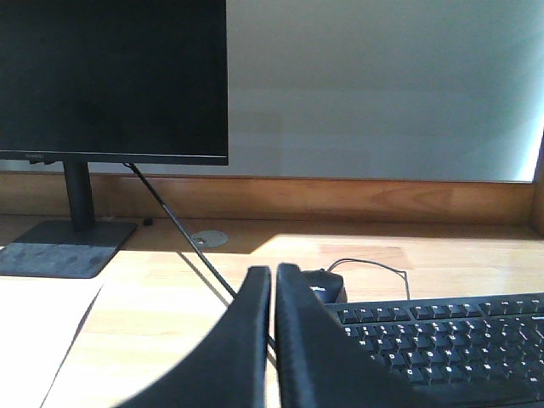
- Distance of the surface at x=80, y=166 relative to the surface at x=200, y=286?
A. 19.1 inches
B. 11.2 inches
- B.
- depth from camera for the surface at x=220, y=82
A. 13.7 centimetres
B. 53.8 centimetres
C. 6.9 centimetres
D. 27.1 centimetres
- B.
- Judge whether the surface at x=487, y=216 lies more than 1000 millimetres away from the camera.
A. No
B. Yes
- A.
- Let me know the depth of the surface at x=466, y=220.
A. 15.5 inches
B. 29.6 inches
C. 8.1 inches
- B.
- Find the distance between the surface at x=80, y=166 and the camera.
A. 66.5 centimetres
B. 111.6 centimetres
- A.
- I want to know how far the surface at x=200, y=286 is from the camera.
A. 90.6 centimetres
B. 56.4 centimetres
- B.
